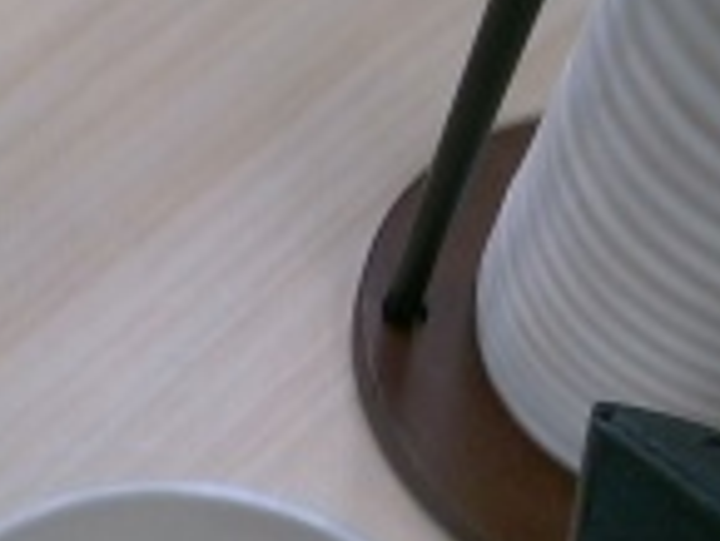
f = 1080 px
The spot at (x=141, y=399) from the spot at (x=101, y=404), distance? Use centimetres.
roughly 0.8 centimetres
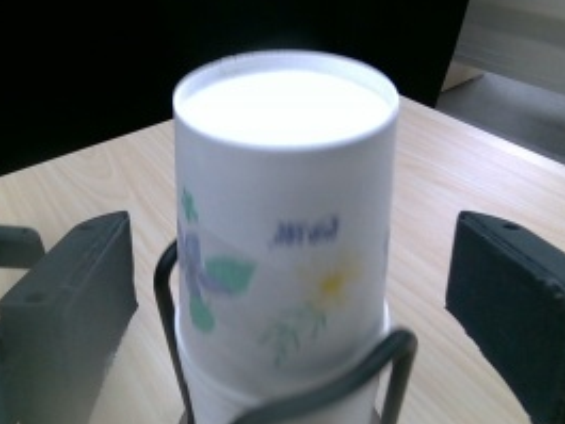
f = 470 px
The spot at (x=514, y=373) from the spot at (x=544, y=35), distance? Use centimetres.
roughly 162.5 centimetres
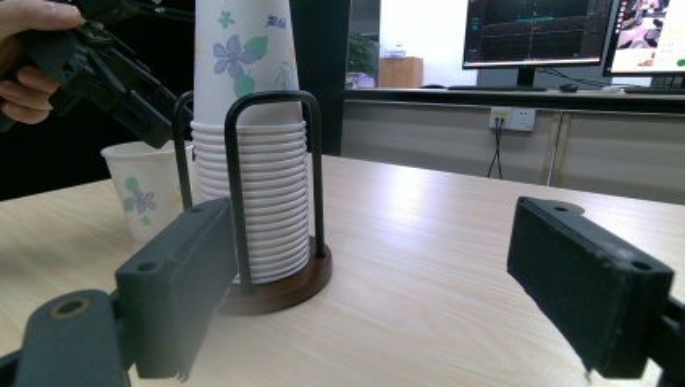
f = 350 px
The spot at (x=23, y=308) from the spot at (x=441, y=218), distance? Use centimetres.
roughly 33.7 centimetres
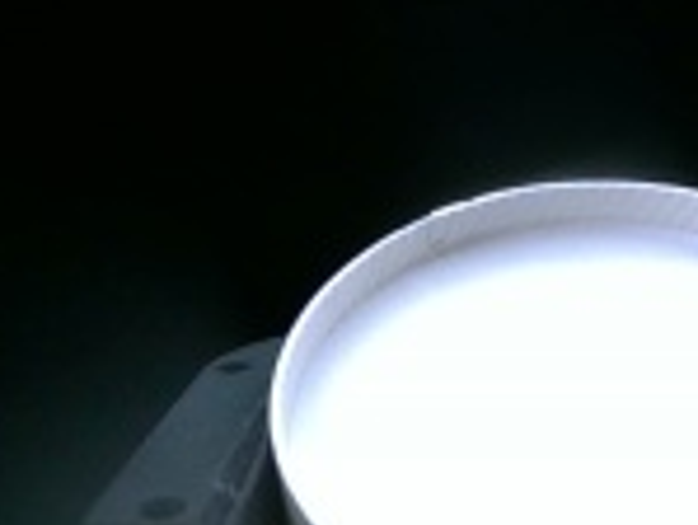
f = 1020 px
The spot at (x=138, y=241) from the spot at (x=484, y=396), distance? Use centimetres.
roughly 108.4 centimetres
